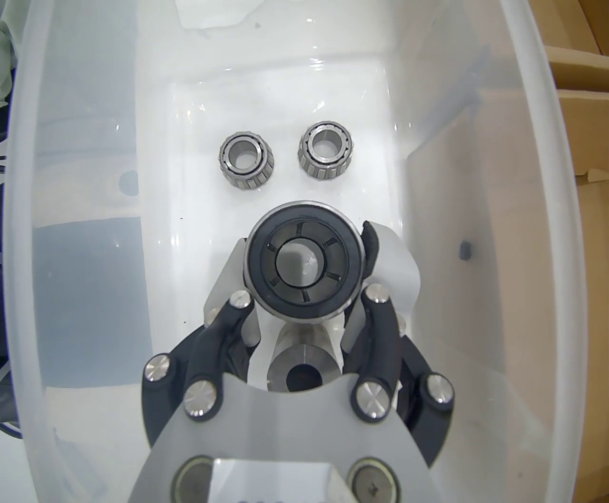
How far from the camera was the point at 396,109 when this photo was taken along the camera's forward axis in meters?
0.162

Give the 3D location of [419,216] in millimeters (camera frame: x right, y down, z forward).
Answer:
(83, -18, 152)

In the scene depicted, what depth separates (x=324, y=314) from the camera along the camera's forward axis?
0.096 meters

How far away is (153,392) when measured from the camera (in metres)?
0.065

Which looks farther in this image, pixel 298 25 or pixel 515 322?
pixel 298 25

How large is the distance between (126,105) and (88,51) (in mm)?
74

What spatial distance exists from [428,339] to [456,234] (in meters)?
0.076

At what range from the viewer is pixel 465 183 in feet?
0.346

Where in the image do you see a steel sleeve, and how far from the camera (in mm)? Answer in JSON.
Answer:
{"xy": [301, 368], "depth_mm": 113}

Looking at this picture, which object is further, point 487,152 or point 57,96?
point 57,96

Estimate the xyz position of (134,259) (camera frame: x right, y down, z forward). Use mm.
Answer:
(-122, 12, 170)

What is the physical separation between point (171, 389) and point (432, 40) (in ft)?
0.643

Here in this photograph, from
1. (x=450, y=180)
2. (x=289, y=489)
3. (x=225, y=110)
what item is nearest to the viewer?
(x=289, y=489)

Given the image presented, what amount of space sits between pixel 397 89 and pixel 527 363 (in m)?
0.177

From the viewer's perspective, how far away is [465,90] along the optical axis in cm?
9.8

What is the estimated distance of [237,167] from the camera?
6.29 inches

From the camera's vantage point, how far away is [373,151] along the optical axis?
0.165 m

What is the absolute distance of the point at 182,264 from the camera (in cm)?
16.8

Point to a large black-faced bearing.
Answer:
(305,259)
